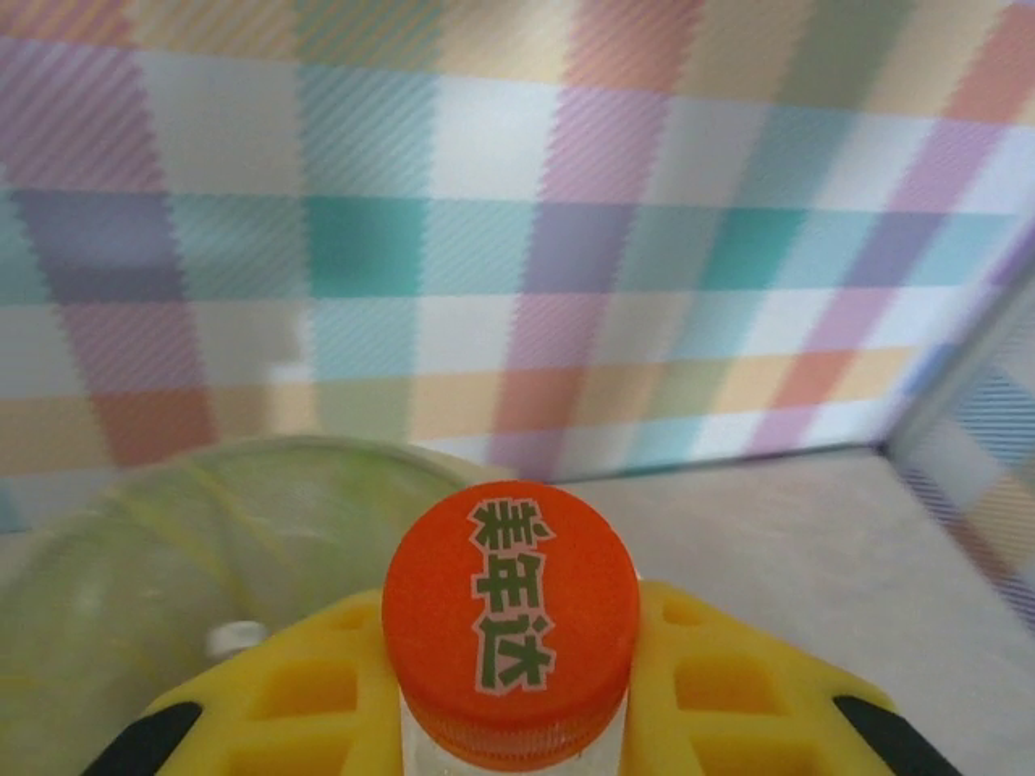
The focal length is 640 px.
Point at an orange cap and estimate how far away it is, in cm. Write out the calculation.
Position in the image: (511, 605)
Edges: (384, 626), (636, 626)
Size in the image = 636 - 384 = 252 px
True size: about 2.9 cm
Depth = focal length * true size / size in the image = 640 * 2.9 / 252 = 7.4 cm
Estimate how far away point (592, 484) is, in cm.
74.3
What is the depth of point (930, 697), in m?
0.610
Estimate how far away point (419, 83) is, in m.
0.412
